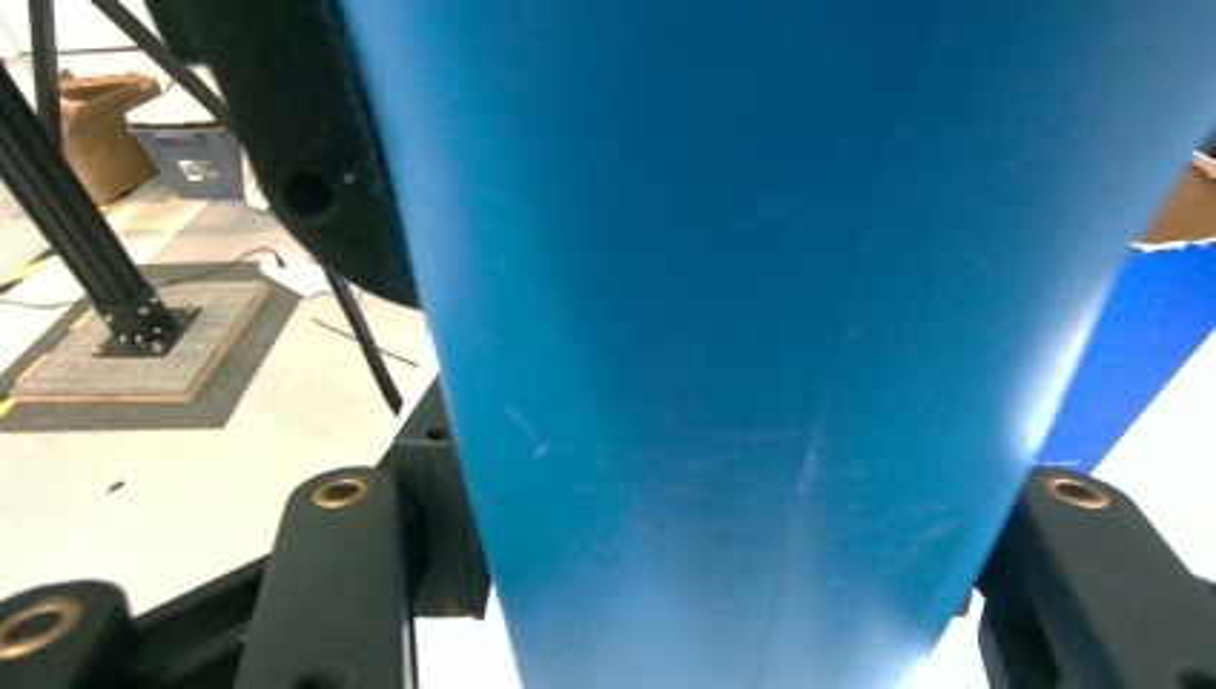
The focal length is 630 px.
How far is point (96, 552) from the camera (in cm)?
112.5
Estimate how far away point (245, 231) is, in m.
1.999
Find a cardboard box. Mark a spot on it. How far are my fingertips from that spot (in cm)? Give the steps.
Where the fingertips would meet: pixel (656, 380), depth ≈ 11.2 cm
Cardboard box: pixel (104, 150), depth ≈ 211.9 cm
Forward = object depth − fingertip depth = 211.9 − 11.2 = 200.7 cm
Right of the fingertips ≈ -173.0 cm
Down from the fingertips ≈ -66.6 cm
Distance = √(forward² + right² + down²) = √(200.7² + (-173.0)² + (-66.6)²) = 273.2 cm
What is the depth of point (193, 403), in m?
1.406
